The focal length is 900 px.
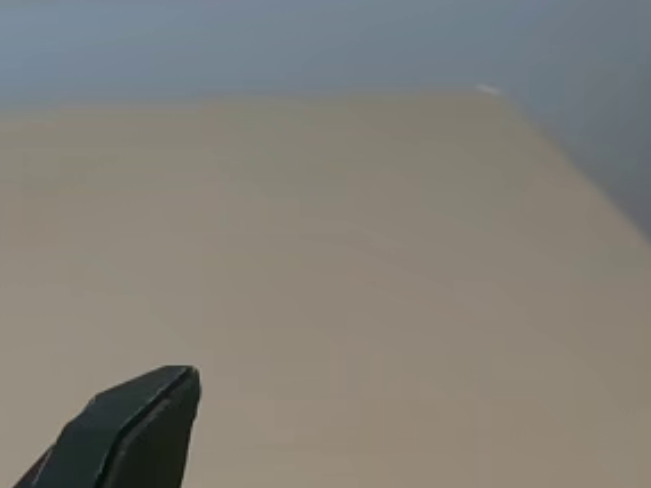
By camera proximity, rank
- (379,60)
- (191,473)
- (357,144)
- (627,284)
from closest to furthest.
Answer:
(191,473)
(627,284)
(357,144)
(379,60)

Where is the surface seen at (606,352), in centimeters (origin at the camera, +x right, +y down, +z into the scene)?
(16.9, 6.6, 52.8)

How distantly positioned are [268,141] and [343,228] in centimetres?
20.4

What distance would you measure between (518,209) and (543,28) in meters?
0.753

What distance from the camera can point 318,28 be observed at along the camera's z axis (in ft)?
4.336

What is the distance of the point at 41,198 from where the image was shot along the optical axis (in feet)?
2.412

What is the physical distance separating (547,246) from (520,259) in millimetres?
32

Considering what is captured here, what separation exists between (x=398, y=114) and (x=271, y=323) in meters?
0.426

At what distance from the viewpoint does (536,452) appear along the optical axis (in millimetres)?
447

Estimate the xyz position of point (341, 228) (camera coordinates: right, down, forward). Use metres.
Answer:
(0.013, -0.011, 0.684)

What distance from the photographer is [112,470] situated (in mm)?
94

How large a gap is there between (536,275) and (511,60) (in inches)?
33.45

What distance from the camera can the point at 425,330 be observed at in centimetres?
55.3

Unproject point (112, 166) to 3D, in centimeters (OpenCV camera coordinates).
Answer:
(-18.7, -6.7, 79.7)

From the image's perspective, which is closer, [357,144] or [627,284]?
[627,284]

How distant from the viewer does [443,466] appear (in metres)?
0.438

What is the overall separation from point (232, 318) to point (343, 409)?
0.384ft

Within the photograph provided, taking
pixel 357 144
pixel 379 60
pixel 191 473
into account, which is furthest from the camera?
pixel 379 60

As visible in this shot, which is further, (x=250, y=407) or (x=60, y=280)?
(x=60, y=280)

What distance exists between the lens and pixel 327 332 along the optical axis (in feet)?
1.804

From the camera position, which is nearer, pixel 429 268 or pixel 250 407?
pixel 250 407

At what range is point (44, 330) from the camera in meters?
0.554

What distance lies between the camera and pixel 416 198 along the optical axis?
0.733m
